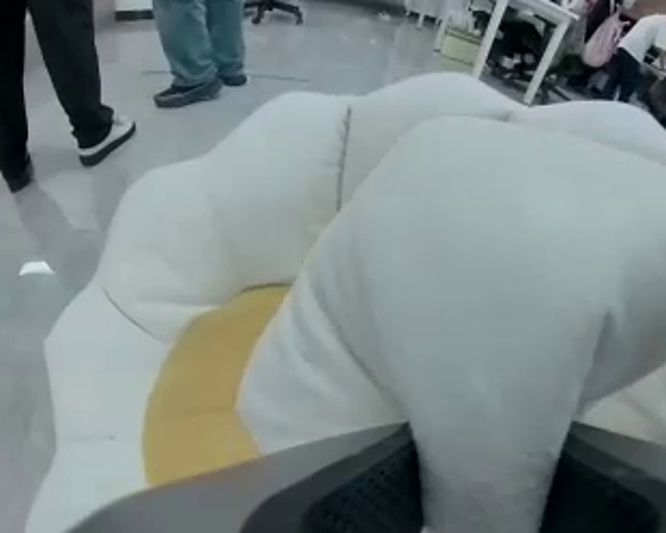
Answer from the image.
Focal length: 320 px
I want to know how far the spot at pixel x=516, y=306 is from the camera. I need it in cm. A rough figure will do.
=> roughly 6 cm
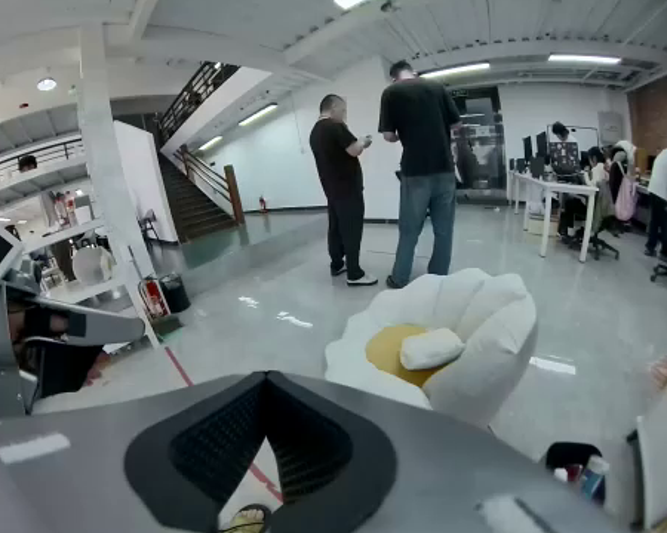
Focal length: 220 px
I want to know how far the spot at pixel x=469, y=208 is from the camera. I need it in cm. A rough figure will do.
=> roughly 437 cm
